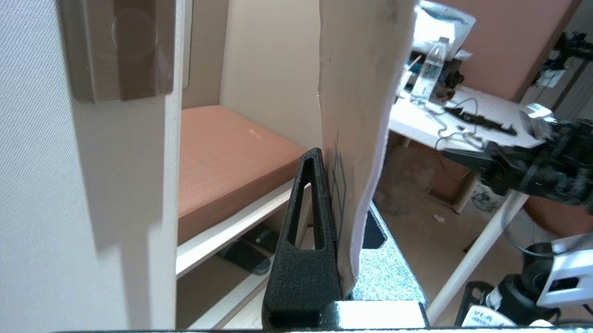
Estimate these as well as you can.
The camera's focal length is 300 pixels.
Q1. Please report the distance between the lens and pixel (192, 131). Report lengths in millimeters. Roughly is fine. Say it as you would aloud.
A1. nine hundred thirty-nine millimetres

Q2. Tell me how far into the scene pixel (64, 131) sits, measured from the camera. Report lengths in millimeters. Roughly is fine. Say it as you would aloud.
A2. two hundred thirty-two millimetres

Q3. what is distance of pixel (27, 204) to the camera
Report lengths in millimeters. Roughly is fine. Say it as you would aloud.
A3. two hundred thirty-three millimetres

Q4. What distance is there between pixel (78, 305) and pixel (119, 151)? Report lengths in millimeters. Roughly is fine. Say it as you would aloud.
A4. one hundred seventy-six millimetres

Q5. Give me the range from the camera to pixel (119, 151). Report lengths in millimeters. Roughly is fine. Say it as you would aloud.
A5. two hundred eighty millimetres

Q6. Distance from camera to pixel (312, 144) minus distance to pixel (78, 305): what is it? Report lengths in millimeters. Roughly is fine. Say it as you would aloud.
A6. seven hundred seven millimetres

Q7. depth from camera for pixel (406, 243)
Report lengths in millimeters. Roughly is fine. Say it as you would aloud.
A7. one thousand five hundred forty millimetres

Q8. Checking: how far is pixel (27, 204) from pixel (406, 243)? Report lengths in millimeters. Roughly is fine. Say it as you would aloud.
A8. one thousand five hundred fifty-eight millimetres

